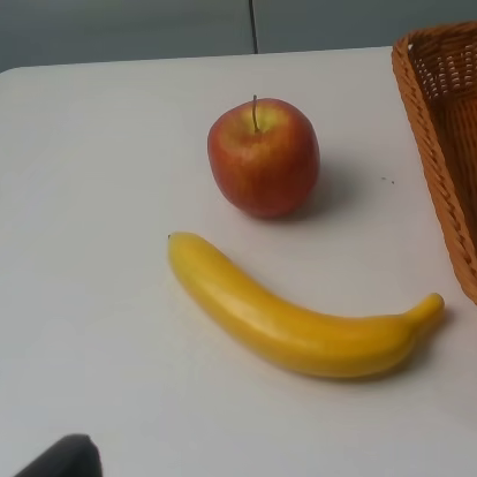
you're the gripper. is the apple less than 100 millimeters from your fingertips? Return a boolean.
False
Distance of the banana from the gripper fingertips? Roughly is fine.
About 300 millimeters.
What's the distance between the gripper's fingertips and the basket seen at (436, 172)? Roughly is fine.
My estimate: 353 millimeters.
